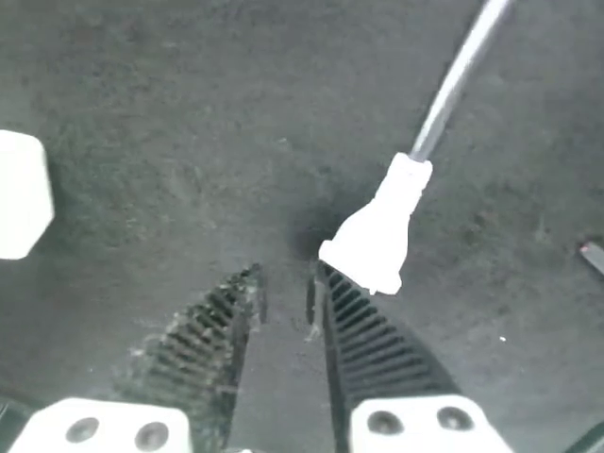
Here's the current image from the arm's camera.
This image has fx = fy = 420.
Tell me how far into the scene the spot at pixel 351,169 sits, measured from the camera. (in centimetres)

Maybe 11.2cm.

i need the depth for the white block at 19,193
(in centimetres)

11.0cm or so.

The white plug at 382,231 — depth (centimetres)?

Maybe 11.9cm.

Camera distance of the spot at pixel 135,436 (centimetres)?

It's roughly 7.0cm from the lens.

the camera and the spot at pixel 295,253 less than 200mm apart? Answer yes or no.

Yes.

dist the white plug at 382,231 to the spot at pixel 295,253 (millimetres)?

I'd say 27mm.

